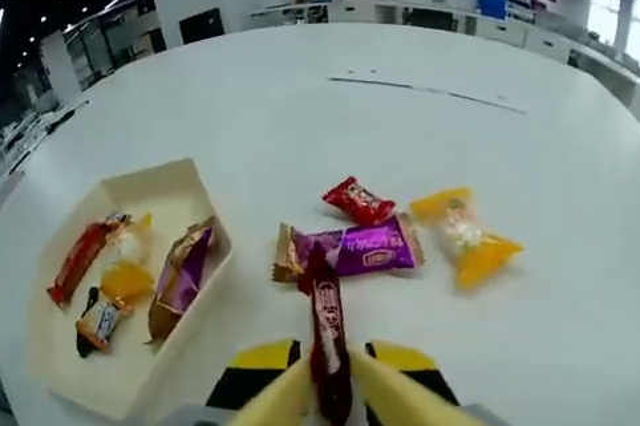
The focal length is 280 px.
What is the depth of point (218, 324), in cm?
14.3
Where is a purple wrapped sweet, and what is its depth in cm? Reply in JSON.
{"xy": [352, 252], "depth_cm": 15.3}
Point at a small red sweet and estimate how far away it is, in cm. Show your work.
Pixel: (357, 201)
Endpoints: (350, 218), (367, 190)
Size in pixels = √((367 - 350)² + (218 - 190)²) = 33 px
True size ≈ 2.2 cm
Depth = focal length × true size / size in pixels = 280 × 2.2 / 33 = 18.7 cm
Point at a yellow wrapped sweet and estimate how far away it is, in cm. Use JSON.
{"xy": [462, 236], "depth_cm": 15.4}
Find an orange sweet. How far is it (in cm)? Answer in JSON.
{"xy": [126, 284], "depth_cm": 13.9}
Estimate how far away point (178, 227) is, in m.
0.188
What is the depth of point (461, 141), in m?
0.247
